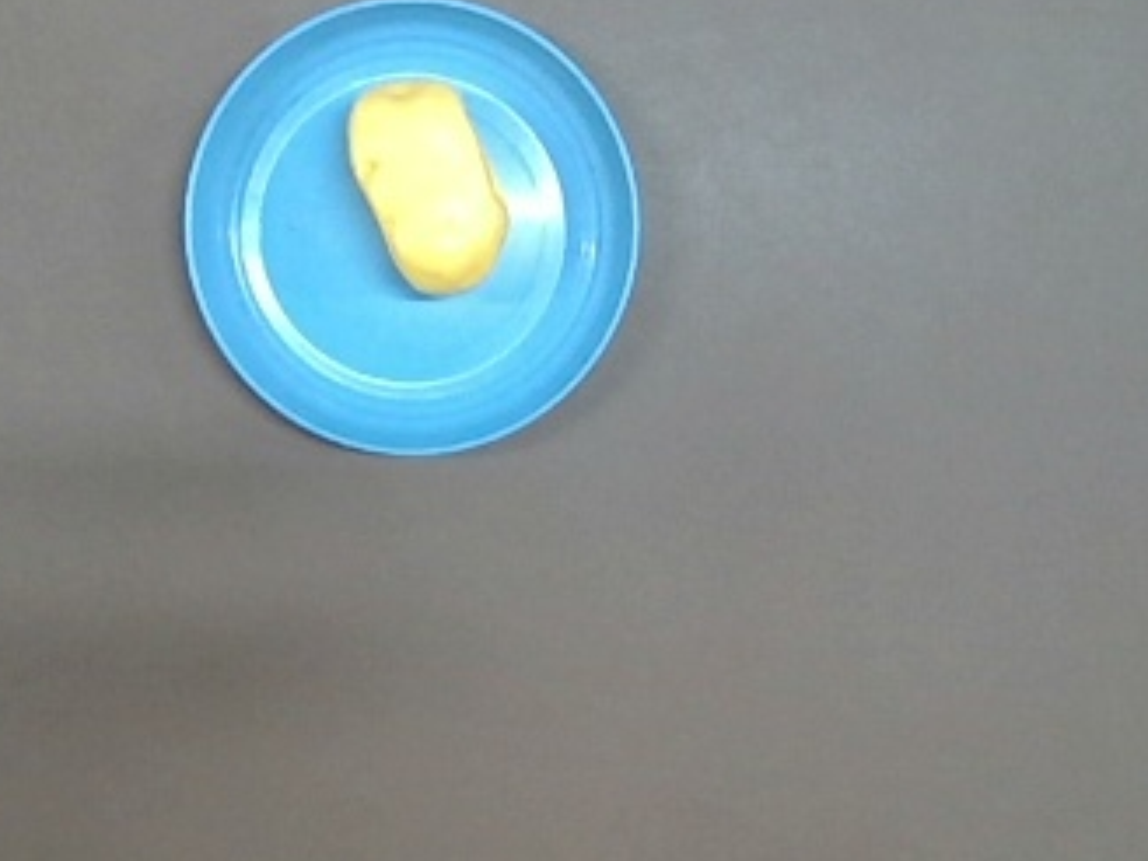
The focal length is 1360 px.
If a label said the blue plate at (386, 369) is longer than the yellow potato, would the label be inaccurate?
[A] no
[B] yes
[A] no
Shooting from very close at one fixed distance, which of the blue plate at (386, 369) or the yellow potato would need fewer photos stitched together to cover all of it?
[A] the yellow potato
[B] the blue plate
[A] the yellow potato
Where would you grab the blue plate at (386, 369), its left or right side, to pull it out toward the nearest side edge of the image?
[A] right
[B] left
[B] left
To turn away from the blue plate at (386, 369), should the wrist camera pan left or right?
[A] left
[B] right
[B] right
